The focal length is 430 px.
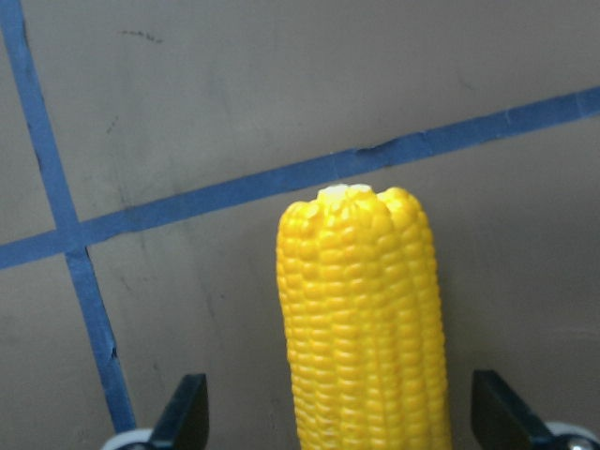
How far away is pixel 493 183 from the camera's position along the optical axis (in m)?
0.160

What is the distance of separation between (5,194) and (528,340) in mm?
216

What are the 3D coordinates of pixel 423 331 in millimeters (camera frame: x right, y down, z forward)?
(35, 31, 127)

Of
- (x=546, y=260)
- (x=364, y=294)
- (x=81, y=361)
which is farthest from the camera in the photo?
(x=81, y=361)

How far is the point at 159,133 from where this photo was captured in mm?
171

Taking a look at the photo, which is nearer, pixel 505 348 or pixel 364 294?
pixel 364 294

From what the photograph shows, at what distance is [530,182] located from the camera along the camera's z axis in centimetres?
15.8

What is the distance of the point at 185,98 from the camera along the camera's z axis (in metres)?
0.170

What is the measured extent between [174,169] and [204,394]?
85mm

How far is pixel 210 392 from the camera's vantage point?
6.92 inches

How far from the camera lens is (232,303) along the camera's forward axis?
17.3 cm

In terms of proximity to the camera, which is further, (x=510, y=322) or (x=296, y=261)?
(x=510, y=322)

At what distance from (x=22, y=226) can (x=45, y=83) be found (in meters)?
0.059

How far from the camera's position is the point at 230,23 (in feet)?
0.544

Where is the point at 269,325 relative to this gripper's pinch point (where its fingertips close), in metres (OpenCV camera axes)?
(-0.026, -0.018, 0.011)

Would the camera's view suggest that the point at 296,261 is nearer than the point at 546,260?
Yes

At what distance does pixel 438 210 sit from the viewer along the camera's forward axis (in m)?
0.162

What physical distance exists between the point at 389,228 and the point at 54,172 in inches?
5.47

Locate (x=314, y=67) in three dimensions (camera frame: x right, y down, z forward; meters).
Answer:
(0.004, -0.059, 0.164)

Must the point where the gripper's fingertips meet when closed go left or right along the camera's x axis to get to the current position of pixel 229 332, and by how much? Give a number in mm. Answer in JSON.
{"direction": "left", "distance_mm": 42}

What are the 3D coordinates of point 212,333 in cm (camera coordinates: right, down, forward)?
(-3.7, 4.4, 17.4)

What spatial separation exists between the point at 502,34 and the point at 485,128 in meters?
0.034

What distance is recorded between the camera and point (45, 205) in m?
0.178

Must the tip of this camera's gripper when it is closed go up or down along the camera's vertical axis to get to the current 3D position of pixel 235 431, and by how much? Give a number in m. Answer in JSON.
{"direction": "down", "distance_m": 0.026}

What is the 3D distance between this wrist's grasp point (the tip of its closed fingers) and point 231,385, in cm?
4.4

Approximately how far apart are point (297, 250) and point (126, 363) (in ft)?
0.331

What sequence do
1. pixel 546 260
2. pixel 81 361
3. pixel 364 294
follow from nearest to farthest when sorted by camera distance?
1. pixel 364 294
2. pixel 546 260
3. pixel 81 361
